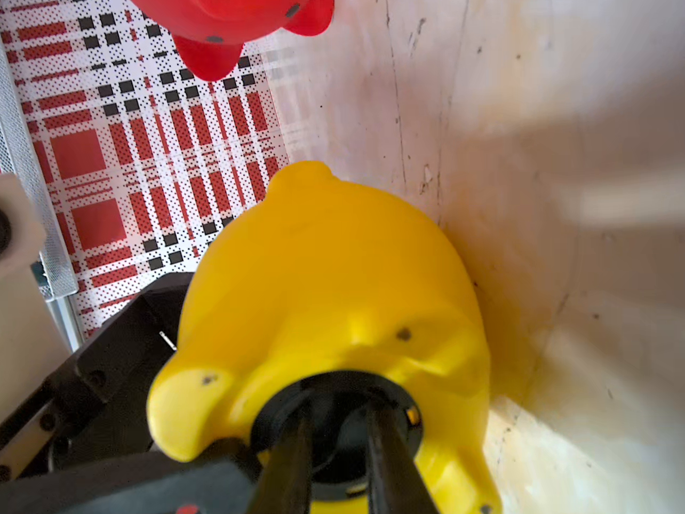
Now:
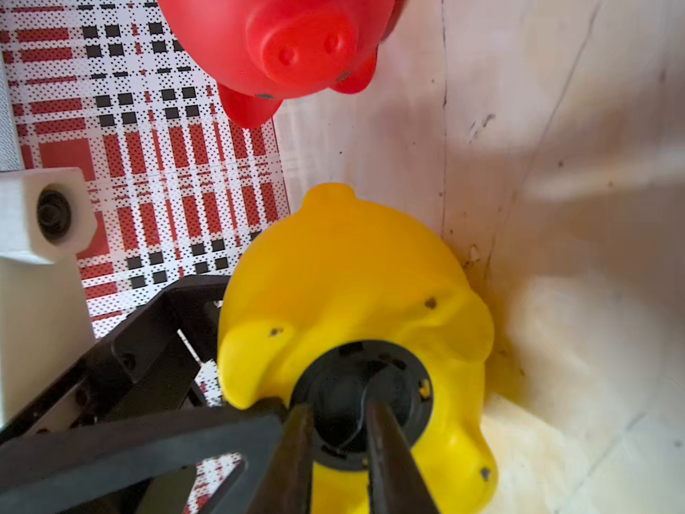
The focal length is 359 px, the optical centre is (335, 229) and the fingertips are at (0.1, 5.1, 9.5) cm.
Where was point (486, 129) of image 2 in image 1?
[421, 36]
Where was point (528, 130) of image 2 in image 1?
[451, 22]
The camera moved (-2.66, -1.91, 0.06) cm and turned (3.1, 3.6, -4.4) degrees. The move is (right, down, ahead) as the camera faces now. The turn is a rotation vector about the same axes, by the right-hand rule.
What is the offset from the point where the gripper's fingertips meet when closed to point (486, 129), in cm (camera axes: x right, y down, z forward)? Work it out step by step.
Same point in image 1: (421, 36)
Lens distortion: small
With the camera's turn undone = (421, 36) rotated by (-3.1, -3.6, 4.4) degrees = (409, 69)
Parallax in x = 409 − 486 = -77 px
Pixels from centre = 409 − 335 = 74 px
Depth = (focal length × move right − pixels from centre × move ahead) ÷ parallax = (359 × (-2.66) − 74 × 0.06) ÷ (-77) = (-954.94 − 4.44) ÷ (-77) = -959.38 ÷ (-77) = 12.5 cm
Right of the camera ≈ 5.3 cm
Down from the camera ≈ -3.2 cm
Offset = (right, down, depth) − fingertips = (5.3, -3.2, 12.5) − (0.1, 5.1, 9.5) = (5.2, -8.3, 3.0) cm
Between the fingers? no
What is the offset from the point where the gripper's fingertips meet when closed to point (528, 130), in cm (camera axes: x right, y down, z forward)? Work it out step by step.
Same point in image 1: (451, 22)
Lens distortion: small
With the camera's turn undone = (451, 22) rotated by (-3.1, -3.6, 4.4) degrees = (438, 59)
Parallax in x = 438 − 528 = -90 px
Pixels from centre = 438 − 335 = 103 px
Depth = (focal length × move right − pixels from centre × move ahead) ÷ parallax = (359 × (-2.66) − 103 × 0.06) ÷ (-90) = (-954.94 − 6.18) ÷ (-90) = -961.12 ÷ (-90) = 10.7 cm
Right of the camera ≈ 5.8 cm
Down from the camera ≈ -2.7 cm
Offset = (right, down, depth) − fingertips = (5.8, -2.7, 10.7) − (0.1, 5.1, 9.5) = (5.7, -7.8, 1.2) cm
Between the fingers? no
